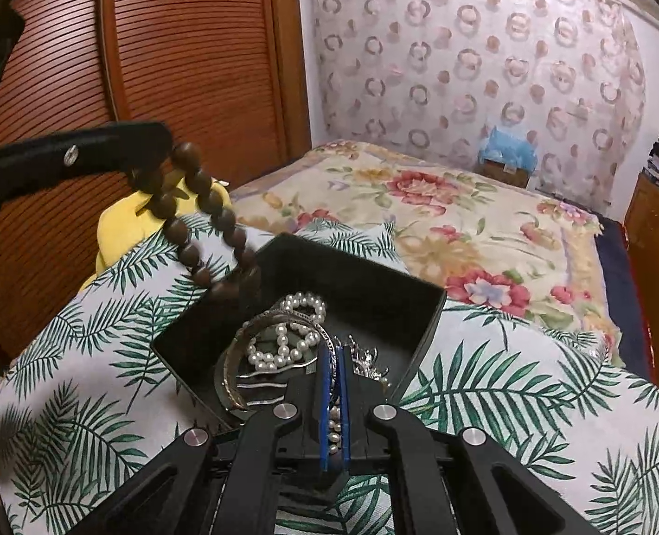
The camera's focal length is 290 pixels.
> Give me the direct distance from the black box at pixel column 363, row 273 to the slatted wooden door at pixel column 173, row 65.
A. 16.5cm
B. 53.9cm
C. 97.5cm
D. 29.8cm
C
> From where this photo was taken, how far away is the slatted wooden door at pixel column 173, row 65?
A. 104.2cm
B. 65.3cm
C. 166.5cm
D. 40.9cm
B
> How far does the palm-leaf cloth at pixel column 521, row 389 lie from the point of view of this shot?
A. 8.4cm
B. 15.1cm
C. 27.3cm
B
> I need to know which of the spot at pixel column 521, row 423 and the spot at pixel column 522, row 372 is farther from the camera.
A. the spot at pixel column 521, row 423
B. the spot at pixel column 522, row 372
B
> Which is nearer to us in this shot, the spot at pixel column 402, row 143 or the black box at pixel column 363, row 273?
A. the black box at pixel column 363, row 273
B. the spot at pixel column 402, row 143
A
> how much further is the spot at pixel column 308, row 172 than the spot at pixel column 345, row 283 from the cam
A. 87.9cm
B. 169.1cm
A
